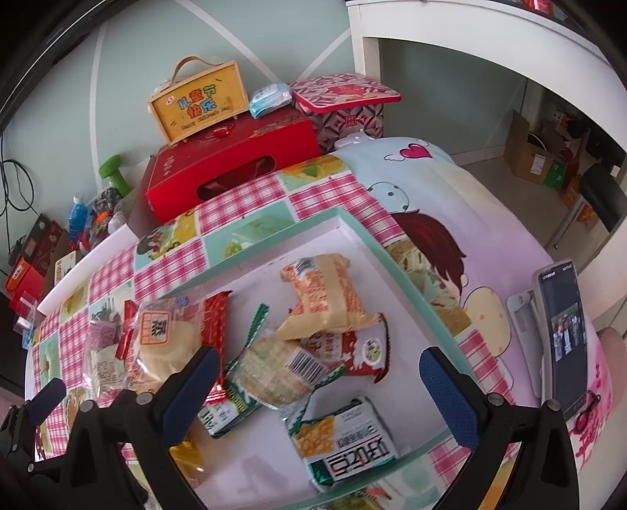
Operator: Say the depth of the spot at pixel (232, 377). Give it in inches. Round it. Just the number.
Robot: 6
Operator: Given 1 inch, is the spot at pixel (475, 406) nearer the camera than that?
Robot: No.
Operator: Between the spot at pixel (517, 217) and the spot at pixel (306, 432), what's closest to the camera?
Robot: spot at pixel (306, 432)
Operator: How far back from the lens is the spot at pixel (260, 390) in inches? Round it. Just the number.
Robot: 6
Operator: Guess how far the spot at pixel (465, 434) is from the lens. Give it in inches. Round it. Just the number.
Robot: 2
